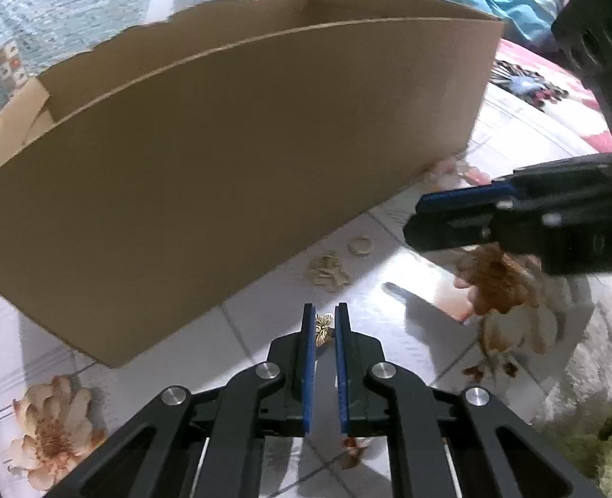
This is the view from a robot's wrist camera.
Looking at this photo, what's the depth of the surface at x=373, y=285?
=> 15.1 centimeters.
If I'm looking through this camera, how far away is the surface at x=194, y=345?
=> 13.6 centimeters.
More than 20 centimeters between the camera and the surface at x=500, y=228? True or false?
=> False.
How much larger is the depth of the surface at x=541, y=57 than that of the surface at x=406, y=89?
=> 25.8 centimeters.
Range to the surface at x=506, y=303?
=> 13.6 centimeters.
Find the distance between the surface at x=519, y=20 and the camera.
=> 38.1 centimeters.
